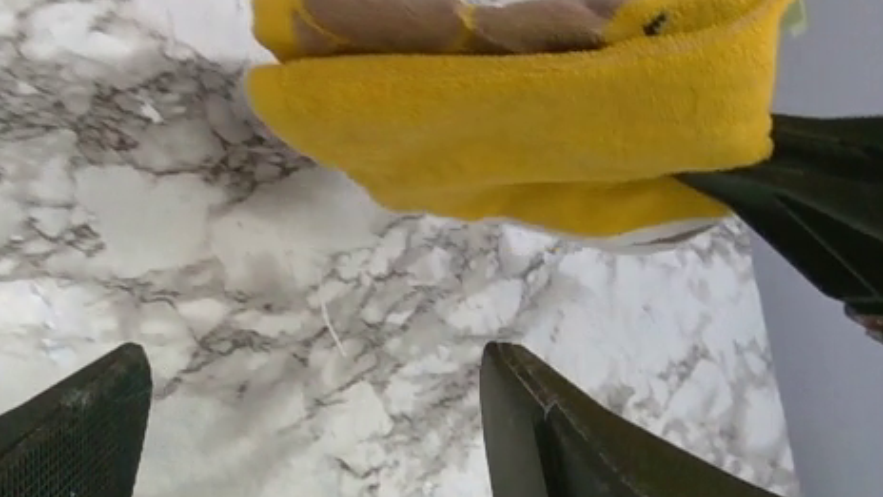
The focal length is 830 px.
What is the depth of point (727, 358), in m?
0.696
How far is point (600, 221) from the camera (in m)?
0.302
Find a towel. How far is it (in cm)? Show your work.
Location: (522, 113)
Endpoints: (286, 141), (775, 62)
Size in the image = √((775 - 286)² + (141 - 62)²) = 495 px
Real size ≈ 14.1 cm
Depth = focal length × real size / size in the image = 830 × 14.1 / 495 = 23.6 cm
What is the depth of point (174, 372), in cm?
30.4
